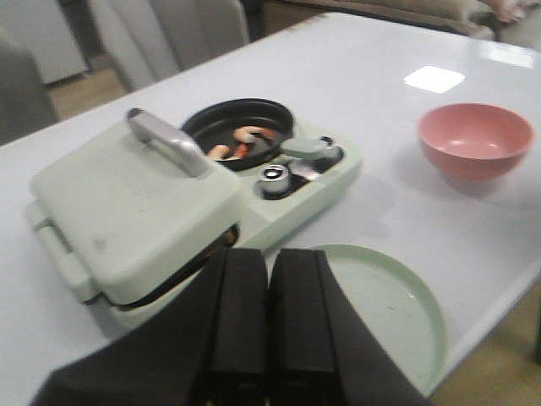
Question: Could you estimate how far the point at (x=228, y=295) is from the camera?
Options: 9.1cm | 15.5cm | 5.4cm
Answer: 9.1cm

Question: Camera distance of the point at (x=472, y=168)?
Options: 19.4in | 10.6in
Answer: 19.4in

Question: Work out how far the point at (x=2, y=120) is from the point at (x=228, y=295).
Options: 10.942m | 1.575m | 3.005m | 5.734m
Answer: 1.575m

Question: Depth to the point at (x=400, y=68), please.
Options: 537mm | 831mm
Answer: 831mm

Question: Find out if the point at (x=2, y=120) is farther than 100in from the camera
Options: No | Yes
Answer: No

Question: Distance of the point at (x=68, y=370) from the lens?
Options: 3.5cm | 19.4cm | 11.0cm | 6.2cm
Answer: 6.2cm

